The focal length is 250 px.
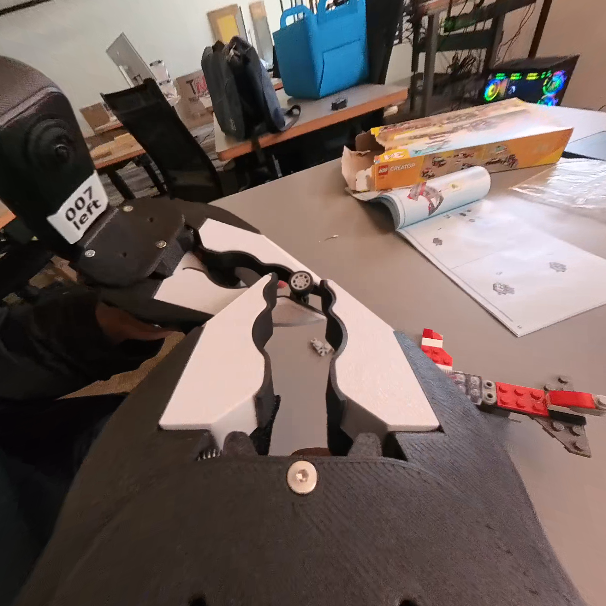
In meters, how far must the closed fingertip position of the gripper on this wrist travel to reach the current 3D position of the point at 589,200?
0.386

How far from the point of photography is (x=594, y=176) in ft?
1.078

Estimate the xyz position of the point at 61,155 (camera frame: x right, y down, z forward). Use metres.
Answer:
(-0.114, -0.070, 0.120)

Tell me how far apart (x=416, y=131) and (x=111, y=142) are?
303.6 centimetres

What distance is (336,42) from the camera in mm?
1078

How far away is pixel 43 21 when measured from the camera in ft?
13.282

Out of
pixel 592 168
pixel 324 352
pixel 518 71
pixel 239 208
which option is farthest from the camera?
pixel 518 71

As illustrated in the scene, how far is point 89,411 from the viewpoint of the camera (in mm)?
337

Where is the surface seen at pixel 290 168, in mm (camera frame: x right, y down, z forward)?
(-55, -596, 1126)

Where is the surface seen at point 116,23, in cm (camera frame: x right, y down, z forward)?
(-316.0, -473.3, 431.0)

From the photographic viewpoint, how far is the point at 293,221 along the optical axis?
1.429ft

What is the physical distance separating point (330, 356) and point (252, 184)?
1.125m

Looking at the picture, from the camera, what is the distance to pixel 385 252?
1.075 ft

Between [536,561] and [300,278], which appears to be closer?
[536,561]

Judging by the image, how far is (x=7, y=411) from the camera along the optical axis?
0.258 m

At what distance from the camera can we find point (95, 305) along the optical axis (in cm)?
24.5

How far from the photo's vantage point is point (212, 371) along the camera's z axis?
7.7 centimetres

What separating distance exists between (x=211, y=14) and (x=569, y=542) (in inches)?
277.97

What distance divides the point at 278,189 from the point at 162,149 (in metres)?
1.190

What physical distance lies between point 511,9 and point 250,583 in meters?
3.245

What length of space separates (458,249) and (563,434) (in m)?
0.210

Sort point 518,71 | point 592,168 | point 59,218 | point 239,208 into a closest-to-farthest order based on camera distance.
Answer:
point 59,218 → point 592,168 → point 239,208 → point 518,71

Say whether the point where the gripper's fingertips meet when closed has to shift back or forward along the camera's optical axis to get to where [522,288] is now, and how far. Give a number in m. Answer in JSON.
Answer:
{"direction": "forward", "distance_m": 0.091}

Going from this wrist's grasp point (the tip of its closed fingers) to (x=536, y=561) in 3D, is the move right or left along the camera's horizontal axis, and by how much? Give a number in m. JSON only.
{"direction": "right", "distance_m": 0.042}

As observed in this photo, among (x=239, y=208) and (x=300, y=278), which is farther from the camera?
(x=239, y=208)

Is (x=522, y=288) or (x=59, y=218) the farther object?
(x=522, y=288)

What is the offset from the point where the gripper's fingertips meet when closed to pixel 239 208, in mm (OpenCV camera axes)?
(-129, -179, 369)
